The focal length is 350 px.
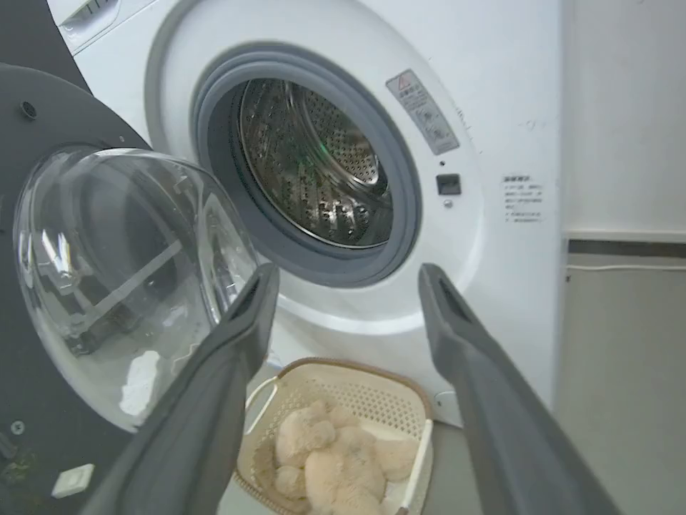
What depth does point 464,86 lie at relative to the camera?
0.26 metres

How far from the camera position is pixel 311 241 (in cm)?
59.4

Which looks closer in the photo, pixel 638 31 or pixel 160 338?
pixel 160 338

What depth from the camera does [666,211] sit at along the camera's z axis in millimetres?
706

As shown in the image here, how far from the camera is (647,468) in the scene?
0.49m

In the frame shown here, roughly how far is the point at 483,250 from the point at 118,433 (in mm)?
344

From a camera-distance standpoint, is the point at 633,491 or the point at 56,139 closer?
the point at 56,139

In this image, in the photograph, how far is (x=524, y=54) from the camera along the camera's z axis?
9.05 inches

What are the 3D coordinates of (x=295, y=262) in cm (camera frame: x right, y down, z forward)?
(-7.6, 0.8, 56.5)

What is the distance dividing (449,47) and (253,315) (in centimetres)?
25.1

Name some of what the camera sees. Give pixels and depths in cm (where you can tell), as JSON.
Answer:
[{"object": "steel drum", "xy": [314, 164], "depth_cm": 72.0}, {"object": "grey gasket", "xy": [400, 215]}, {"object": "beige plush toy", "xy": [328, 465], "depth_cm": 52.8}]

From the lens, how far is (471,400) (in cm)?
7.5

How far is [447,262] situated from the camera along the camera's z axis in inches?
15.70

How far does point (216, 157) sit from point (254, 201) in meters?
0.10

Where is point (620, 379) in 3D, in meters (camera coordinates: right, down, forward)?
(0.485, 0.213, 0.603)

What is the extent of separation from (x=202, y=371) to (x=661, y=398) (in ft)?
2.49

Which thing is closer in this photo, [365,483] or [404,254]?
[404,254]

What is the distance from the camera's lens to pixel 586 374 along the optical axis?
63.0cm
